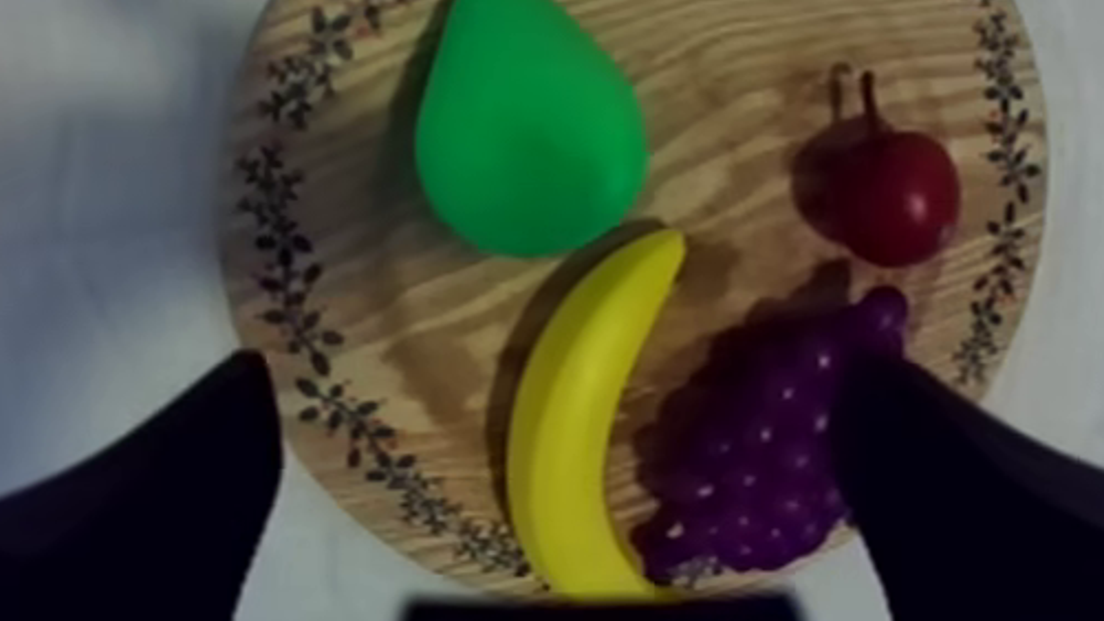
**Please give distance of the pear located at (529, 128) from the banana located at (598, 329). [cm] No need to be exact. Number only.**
8

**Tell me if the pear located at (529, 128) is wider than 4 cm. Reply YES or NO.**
YES.

